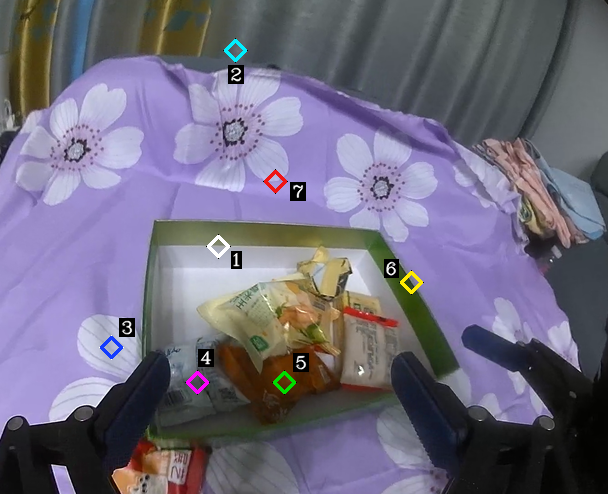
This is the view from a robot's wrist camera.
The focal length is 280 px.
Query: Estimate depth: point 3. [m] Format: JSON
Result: {"result_m": 0.195}
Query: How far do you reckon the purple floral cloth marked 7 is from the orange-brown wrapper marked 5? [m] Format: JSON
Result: {"result_m": 0.377}
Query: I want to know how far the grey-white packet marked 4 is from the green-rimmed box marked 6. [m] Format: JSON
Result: {"result_m": 0.238}
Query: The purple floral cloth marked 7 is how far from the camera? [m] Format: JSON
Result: {"result_m": 0.496}
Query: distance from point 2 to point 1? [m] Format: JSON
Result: {"result_m": 0.727}
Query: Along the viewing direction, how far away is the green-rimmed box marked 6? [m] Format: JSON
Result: {"result_m": 0.295}
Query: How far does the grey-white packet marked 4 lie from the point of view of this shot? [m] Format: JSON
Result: {"result_m": 0.170}
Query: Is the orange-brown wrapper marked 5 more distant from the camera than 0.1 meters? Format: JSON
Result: {"result": true}
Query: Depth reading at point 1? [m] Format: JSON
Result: {"result_m": 0.288}
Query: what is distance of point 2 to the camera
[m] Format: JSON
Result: {"result_m": 0.686}
